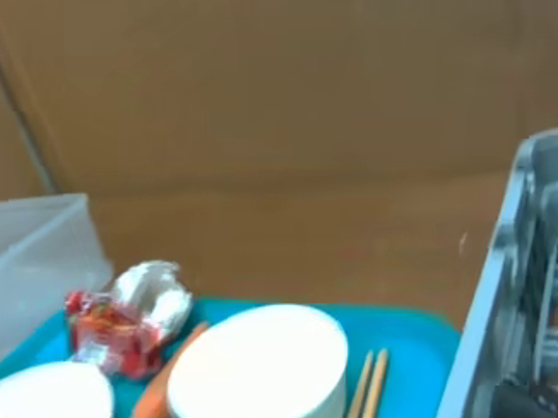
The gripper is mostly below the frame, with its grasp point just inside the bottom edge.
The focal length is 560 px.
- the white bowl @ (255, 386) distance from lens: 14.0 inches
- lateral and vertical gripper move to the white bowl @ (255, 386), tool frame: 0.8 inches right, then 7.4 inches down
